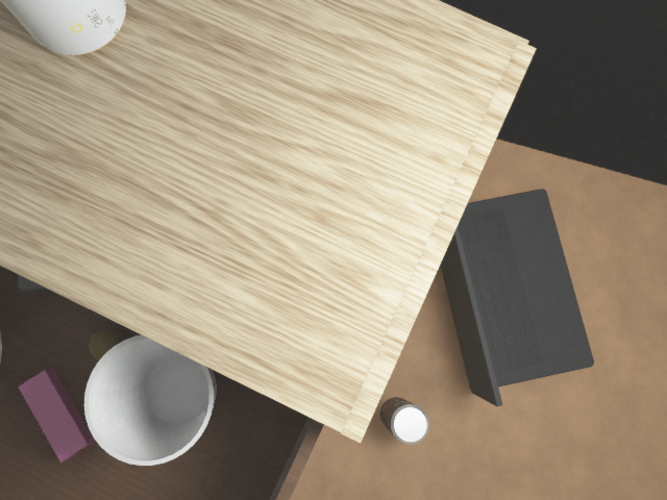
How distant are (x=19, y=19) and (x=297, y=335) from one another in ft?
0.834

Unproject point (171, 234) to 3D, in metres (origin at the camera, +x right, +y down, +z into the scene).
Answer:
(-0.102, -0.010, 0.354)

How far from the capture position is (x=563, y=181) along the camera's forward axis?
97.7 cm

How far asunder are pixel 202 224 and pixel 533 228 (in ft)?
2.379

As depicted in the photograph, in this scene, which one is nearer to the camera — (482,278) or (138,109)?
(138,109)

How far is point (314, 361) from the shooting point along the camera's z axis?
0.343 metres

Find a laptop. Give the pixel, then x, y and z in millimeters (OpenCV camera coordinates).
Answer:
[513, 295], at (296, 75, 925)

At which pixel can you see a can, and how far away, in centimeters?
(404, 420), 76.7 centimeters

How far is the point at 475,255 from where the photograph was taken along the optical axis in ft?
3.067

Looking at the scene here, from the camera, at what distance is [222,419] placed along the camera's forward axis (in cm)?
46.8

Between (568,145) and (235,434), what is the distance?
1270mm

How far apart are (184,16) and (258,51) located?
56 millimetres

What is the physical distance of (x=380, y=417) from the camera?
0.883 metres

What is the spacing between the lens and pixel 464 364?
2.995 ft

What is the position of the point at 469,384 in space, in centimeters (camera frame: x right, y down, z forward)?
(21.9, 21.7, 90.6)

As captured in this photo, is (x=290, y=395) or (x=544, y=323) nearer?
(x=290, y=395)

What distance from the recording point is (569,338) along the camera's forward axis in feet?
3.008

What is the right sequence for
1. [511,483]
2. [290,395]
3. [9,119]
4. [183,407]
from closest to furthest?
1. [290,395]
2. [9,119]
3. [183,407]
4. [511,483]

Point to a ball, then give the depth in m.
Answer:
(103, 342), 0.450 m

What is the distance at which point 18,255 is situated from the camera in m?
0.349

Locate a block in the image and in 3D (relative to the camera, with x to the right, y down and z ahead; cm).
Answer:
[56, 415], at (-22.0, 13.1, 44.8)
